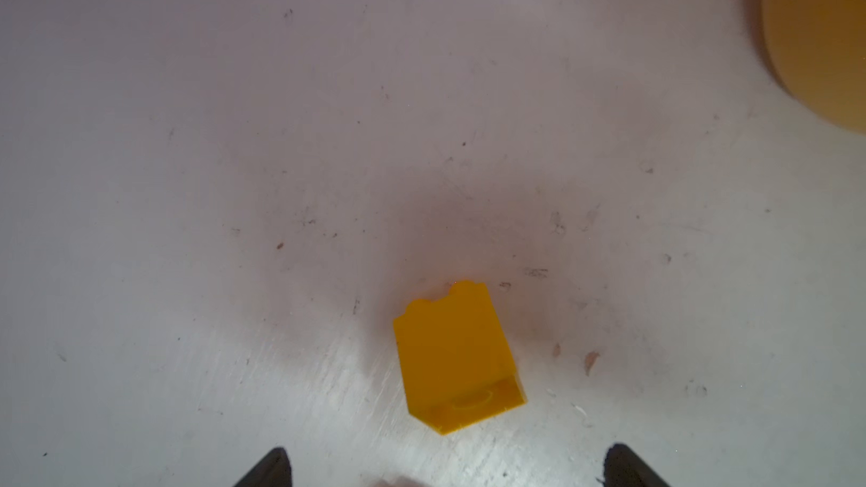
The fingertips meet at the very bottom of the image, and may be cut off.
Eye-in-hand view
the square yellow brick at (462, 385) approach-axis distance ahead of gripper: 13 mm
